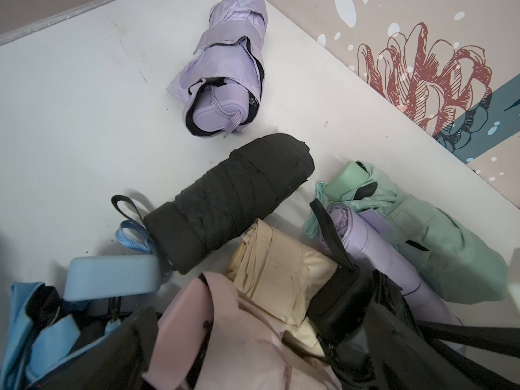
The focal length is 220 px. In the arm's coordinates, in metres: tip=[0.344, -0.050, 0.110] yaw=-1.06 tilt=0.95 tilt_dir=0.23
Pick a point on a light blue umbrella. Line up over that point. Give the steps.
Light blue umbrella: at (48, 331)
Spot straight below the gripper: (237, 310)
Error right in the image ≈ -0.094 m
Error up in the image ≈ -0.008 m
Image right, in the arm's axes = (cos(yaw), sin(yaw)) = (cos(-1.06), sin(-1.06)) = (0.489, -0.872)
Image up, in the arm's axes = (-sin(yaw), cos(yaw)) = (0.872, 0.489)
Move = error right * image right + error up * image up = -0.094 * (0.489, -0.872) + (-0.008) * (0.872, 0.489) = (-0.053, 0.078) m
Goal = tip + move = (0.344, -0.050) + (-0.053, 0.078) = (0.291, 0.028) m
Length of the move = sqrt((-0.053)^2 + 0.078^2) = 0.094 m
Lined up before moving (within 0.02 m)? 0.094 >= 0.02, so no
